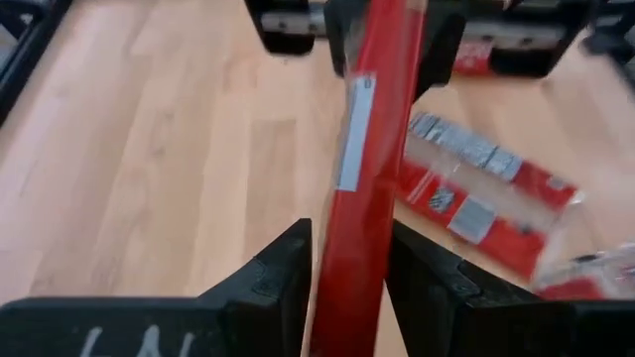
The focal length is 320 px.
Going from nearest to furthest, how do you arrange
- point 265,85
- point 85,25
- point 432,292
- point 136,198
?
point 432,292, point 136,198, point 265,85, point 85,25

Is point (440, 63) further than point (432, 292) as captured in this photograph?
Yes

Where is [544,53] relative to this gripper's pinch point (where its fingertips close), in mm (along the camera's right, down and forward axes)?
(110, -88, 61)

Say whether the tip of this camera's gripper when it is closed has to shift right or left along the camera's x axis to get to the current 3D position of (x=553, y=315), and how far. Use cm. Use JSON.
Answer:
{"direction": "right", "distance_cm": 1.9}

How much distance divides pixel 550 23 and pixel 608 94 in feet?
0.960

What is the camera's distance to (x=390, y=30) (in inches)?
3.44

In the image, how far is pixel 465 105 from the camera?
359 mm

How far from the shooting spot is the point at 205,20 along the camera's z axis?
458 mm

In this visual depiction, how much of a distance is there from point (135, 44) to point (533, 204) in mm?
515

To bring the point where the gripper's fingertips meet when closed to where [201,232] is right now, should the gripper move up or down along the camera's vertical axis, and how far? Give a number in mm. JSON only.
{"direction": "down", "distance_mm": 28}

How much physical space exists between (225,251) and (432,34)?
236 mm

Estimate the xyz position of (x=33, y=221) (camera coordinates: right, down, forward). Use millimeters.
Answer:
(-282, 39, 313)

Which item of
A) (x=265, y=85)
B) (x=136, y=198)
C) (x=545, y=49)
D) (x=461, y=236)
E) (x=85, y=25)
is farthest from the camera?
(x=85, y=25)

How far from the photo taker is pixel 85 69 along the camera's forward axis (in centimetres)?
41.8

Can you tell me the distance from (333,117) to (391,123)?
28.1 centimetres

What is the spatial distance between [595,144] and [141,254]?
45.9cm

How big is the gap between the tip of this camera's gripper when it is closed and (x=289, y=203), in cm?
20.4

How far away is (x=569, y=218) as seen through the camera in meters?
0.289

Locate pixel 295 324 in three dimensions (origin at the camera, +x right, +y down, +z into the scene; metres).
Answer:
(-0.006, 0.033, 0.075)

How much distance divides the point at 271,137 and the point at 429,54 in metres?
0.213

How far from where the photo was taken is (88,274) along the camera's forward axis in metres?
0.285

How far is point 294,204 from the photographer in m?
0.309

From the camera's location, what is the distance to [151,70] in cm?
41.0

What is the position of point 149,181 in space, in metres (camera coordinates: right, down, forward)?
(-0.176, 0.000, 0.329)

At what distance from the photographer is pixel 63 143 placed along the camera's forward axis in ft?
1.178

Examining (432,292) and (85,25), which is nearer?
(432,292)
